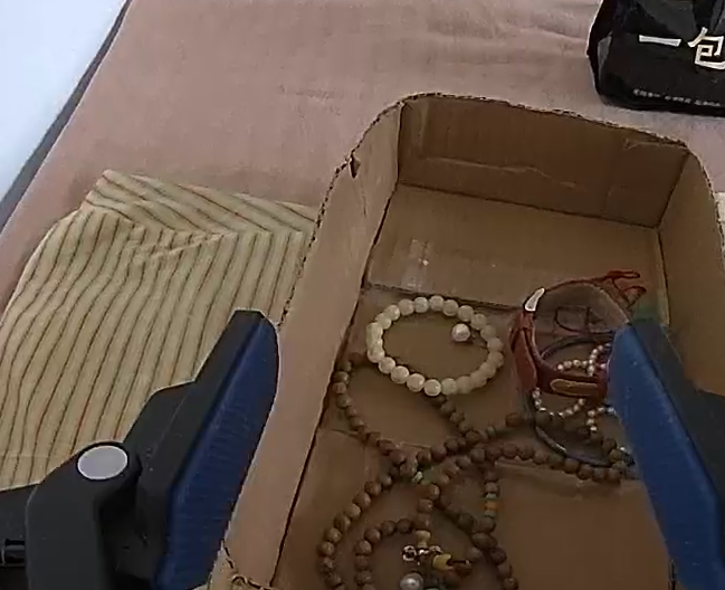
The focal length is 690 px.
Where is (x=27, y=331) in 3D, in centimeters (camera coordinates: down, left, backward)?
(2.5, 17.0, -32.3)

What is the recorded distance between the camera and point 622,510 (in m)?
0.261

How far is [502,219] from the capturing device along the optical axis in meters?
0.368

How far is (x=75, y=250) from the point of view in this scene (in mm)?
362

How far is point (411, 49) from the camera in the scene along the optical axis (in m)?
0.497

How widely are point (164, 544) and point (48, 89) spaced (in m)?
0.450

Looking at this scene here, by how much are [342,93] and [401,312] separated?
20.0 cm

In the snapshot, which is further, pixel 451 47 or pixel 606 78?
pixel 451 47

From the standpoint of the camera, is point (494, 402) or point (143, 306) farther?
point (143, 306)

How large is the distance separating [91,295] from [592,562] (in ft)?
0.881

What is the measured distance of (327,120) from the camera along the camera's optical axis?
1.445ft

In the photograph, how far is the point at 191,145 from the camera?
1.386ft

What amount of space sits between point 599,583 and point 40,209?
1.168ft

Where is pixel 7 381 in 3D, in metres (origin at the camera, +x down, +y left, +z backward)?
(0.050, 0.174, -0.307)

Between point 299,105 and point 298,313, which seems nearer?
point 298,313

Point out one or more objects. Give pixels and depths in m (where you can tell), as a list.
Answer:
- cream bead bracelet [431, 345]
- open cardboard box [703, 230]: 0.298 m
- long brown bead strand [415, 522]

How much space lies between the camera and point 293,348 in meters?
0.262

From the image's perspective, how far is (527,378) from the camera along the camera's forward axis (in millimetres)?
299
